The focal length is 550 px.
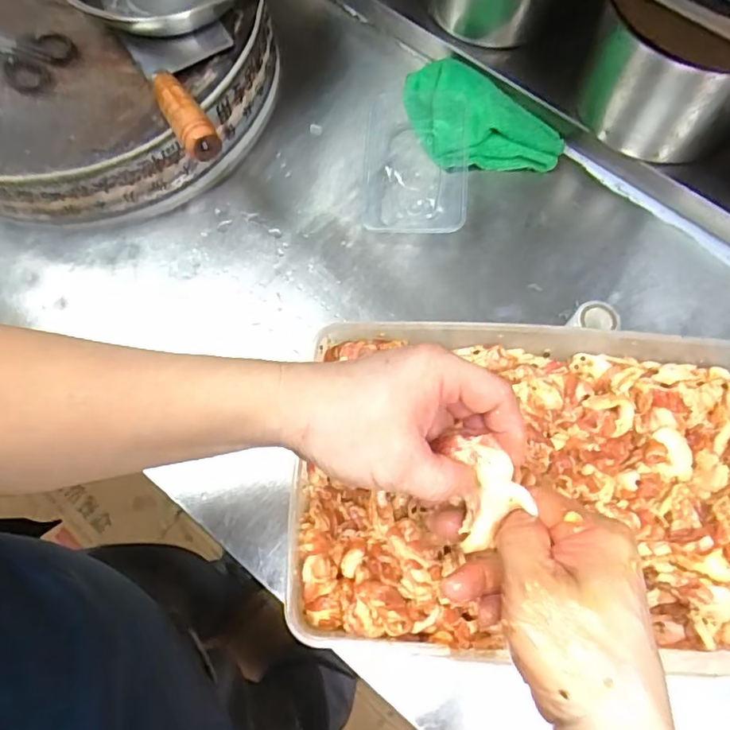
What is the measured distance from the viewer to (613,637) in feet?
0.772

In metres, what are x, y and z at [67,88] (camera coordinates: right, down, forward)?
(-0.304, -0.282, 0.559)

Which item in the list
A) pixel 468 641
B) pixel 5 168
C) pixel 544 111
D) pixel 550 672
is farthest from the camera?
pixel 544 111

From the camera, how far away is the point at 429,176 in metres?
0.606

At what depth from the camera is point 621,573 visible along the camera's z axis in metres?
0.252

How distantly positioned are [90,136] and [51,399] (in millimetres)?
382

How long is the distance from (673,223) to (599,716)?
515 mm

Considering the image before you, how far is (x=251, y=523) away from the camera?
494 millimetres

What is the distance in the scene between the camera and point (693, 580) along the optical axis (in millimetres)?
407

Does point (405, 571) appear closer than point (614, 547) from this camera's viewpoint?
No

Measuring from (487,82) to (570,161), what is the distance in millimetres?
128

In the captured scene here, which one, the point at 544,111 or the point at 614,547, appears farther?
the point at 544,111

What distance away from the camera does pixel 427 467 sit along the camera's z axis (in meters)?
0.272

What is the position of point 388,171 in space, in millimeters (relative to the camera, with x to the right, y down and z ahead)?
(26, -215, 607)

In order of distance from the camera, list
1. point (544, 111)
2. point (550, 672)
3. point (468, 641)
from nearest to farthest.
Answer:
point (550, 672) < point (468, 641) < point (544, 111)

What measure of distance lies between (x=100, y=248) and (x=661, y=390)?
0.565 metres

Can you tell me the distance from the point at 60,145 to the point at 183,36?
166 mm

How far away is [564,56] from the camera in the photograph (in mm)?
580

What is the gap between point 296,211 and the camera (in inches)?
23.28

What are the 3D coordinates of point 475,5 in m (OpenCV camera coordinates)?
(0.120, -0.389, 0.594)

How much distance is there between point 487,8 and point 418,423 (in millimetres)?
531

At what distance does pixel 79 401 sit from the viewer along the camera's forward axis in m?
0.263

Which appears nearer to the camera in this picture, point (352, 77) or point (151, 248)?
point (151, 248)
